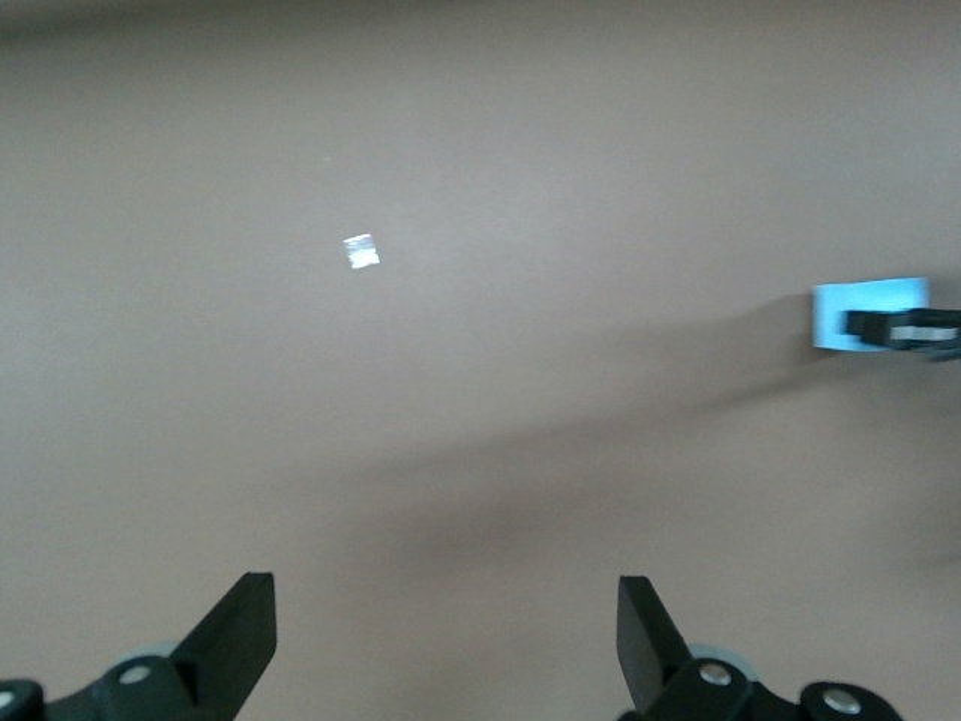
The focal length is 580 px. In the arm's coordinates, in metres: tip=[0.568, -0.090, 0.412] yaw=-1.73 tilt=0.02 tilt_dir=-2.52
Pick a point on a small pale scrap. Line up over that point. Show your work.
Small pale scrap: pixel (362, 251)
Spot straight below the gripper: (468, 385)
Offset right in the picture ≈ -0.099 m
Offset up in the picture ≈ 0.132 m
Picture right, in the arm's axes = (cos(yaw), sin(yaw)) = (cos(-1.73), sin(-1.73)) = (-0.159, -0.987)
Picture up, in the arm's axes = (-sin(yaw), cos(yaw)) = (0.987, -0.159)
Move = offset right * picture right + offset up * picture up = -0.099 * (-0.159, -0.987) + 0.132 * (0.987, -0.159) = (0.146, 0.077) m
Target = tip + move = (0.568, -0.090) + (0.146, 0.077) = (0.714, -0.013) m
Length of the move = sqrt(0.146^2 + 0.077^2) = 0.165 m
Lined up before moving (within 0.02 m)? 0.165 >= 0.02, so no
